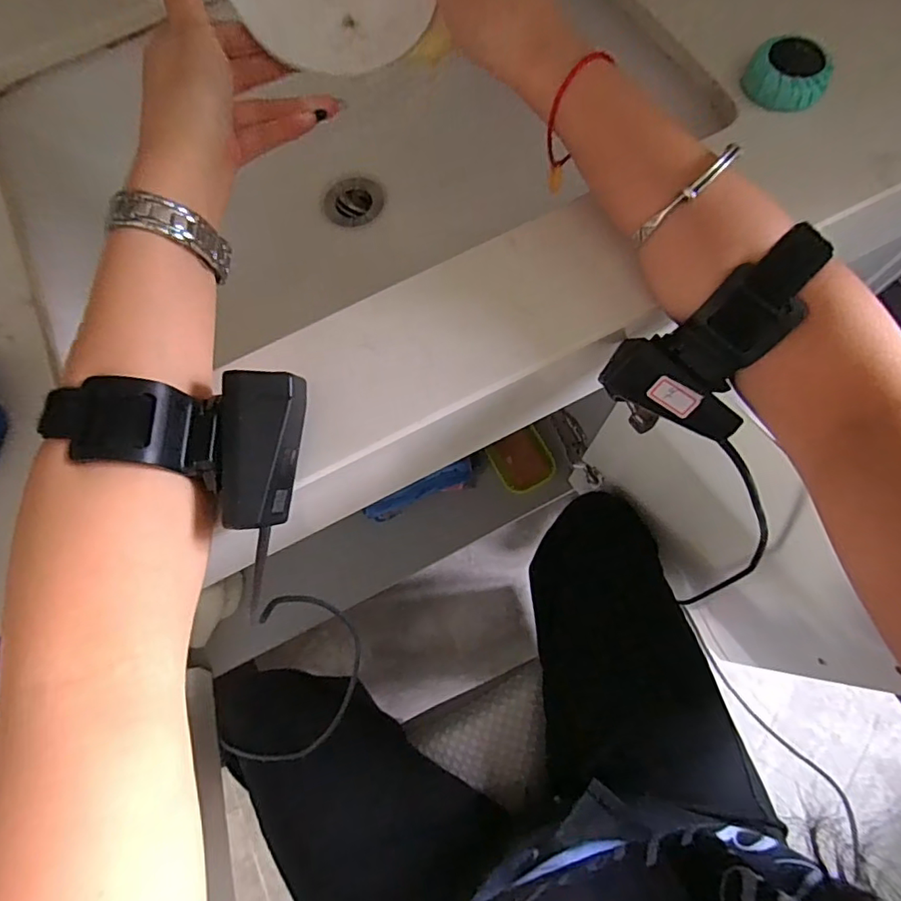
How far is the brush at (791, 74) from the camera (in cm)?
30.7
